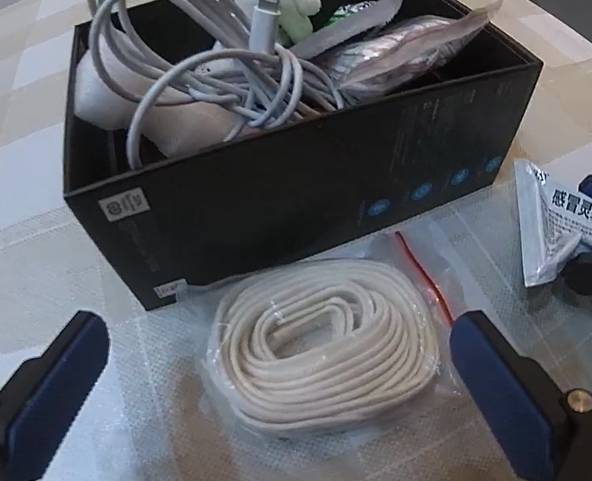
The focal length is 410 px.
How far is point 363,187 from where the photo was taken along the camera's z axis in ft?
0.48

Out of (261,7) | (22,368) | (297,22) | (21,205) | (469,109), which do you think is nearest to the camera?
(22,368)

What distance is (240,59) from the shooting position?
0.12 metres

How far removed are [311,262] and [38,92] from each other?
0.25 meters

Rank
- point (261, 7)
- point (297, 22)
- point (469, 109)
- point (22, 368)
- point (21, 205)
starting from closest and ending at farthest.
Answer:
1. point (22, 368)
2. point (261, 7)
3. point (469, 109)
4. point (297, 22)
5. point (21, 205)

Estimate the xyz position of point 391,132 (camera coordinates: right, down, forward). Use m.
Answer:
(0.032, -0.035, 0.127)

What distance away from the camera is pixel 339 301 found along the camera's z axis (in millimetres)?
144

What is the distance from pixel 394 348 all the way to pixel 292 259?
0.188 ft

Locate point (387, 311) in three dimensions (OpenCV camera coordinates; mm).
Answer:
(32, 25, 140)

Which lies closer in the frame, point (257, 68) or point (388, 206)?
point (257, 68)

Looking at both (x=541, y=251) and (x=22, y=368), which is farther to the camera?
(x=541, y=251)

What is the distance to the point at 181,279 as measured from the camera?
0.15 meters

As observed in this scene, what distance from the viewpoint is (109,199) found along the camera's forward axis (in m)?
0.10

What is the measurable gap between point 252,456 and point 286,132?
10.8 cm

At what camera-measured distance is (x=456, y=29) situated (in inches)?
5.60

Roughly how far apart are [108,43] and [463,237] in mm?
163

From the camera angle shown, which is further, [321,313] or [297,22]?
[297,22]

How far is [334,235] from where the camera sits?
166mm

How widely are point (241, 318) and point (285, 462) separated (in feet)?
0.18

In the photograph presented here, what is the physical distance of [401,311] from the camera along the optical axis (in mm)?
141

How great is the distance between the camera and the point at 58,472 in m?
0.12

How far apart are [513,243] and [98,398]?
0.19m

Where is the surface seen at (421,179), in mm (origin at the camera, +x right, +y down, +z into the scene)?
(51, -24, 159)
